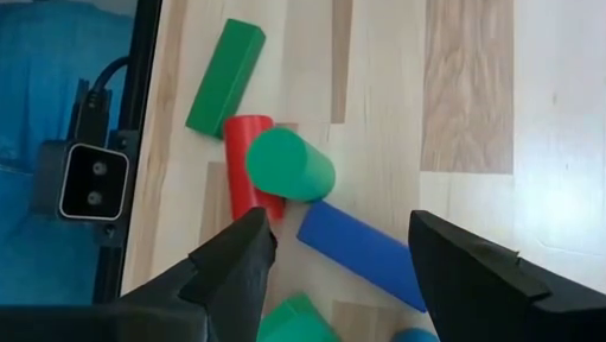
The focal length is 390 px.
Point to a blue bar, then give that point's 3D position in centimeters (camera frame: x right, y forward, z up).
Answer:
(364, 254), at (3.1, 19.8, -4.2)

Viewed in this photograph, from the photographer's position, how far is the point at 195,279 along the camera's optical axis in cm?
6.6

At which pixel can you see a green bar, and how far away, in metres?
[225, 77], 0.237 metres

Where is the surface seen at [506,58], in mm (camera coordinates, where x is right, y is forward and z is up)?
(109, 203, 60)

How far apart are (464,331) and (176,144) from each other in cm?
22.0

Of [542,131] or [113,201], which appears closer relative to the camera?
[542,131]

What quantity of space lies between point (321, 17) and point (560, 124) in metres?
0.146

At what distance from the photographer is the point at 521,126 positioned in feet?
0.647

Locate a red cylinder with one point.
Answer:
(240,169)

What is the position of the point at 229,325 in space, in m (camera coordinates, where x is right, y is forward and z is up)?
(-0.013, 0.069, -0.027)

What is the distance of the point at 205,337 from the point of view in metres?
0.057

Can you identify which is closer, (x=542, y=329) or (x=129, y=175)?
(x=542, y=329)

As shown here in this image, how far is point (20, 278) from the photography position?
536mm

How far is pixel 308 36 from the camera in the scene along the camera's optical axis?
0.785 feet

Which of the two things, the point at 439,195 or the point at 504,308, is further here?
the point at 439,195

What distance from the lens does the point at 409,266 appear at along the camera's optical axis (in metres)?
0.191

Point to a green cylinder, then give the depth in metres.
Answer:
(289,165), 0.169 metres

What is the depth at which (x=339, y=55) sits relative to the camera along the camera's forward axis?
232 mm

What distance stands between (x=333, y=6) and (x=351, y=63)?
40 millimetres

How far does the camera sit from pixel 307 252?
0.727 feet

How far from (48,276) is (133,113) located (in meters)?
0.417
